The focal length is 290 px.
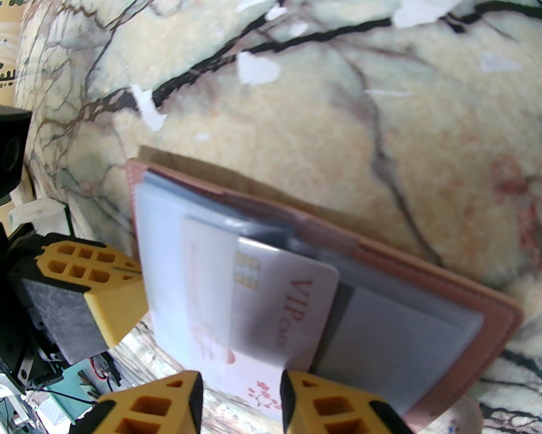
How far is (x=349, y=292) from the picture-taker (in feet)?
0.239

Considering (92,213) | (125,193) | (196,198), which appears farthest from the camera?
(92,213)

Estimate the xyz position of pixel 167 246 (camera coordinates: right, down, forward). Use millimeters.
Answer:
(-31, 11, 111)

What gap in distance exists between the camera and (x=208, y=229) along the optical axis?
0.304 feet

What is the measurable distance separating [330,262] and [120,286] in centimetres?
9.3

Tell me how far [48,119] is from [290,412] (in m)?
0.291

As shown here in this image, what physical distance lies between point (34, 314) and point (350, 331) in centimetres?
14.1

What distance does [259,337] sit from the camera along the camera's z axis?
95 mm

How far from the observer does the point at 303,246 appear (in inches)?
3.06

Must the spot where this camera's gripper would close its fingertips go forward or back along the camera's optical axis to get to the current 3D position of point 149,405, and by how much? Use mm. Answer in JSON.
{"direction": "back", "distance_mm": 23}

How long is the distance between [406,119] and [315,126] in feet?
0.082

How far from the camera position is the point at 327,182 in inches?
2.94

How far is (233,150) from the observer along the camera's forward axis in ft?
0.298

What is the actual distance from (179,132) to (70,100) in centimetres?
13.2

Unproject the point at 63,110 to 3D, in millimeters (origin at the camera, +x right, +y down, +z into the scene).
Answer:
(-145, -87, 178)

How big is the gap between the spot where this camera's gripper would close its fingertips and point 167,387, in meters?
0.032

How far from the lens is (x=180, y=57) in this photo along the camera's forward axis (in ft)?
0.303

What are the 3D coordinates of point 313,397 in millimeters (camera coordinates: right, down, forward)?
(19, 50, 66)

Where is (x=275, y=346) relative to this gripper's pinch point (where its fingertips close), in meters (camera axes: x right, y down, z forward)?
(0.009, -0.004, 0.002)

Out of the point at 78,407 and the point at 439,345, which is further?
the point at 78,407

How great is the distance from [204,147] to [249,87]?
0.092 ft

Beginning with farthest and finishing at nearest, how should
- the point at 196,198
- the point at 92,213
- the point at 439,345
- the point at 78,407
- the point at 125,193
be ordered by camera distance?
the point at 78,407
the point at 92,213
the point at 125,193
the point at 196,198
the point at 439,345

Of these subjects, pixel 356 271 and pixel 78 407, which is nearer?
pixel 356 271

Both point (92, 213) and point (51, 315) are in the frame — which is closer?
point (51, 315)

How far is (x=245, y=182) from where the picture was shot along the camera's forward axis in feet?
0.302

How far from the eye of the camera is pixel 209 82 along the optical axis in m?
0.088

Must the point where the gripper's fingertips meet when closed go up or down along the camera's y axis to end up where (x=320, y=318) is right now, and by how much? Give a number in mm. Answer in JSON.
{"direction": "up", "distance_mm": 19}
